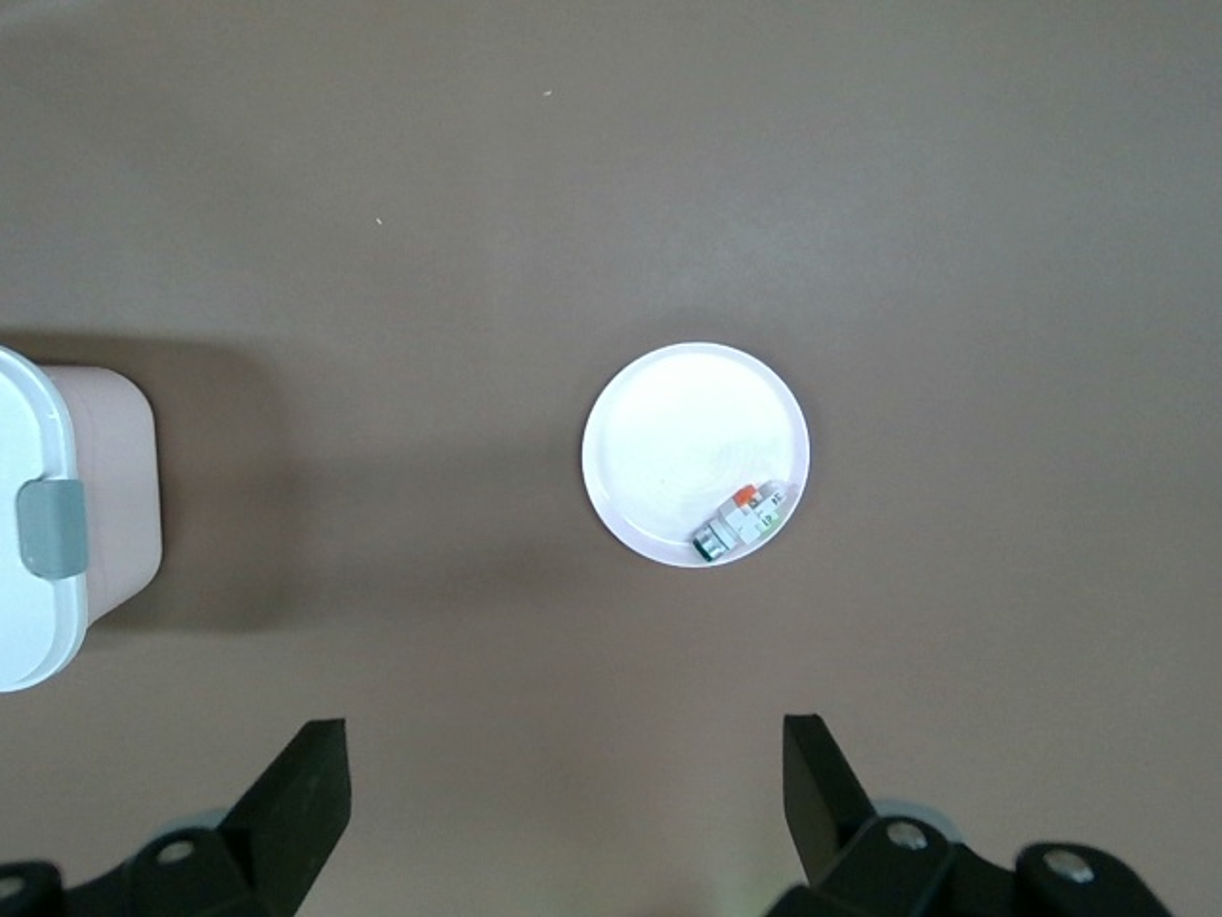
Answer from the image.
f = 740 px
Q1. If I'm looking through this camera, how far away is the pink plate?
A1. 612 mm

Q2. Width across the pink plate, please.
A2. 187 mm

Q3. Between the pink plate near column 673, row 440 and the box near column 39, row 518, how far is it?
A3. 446 mm

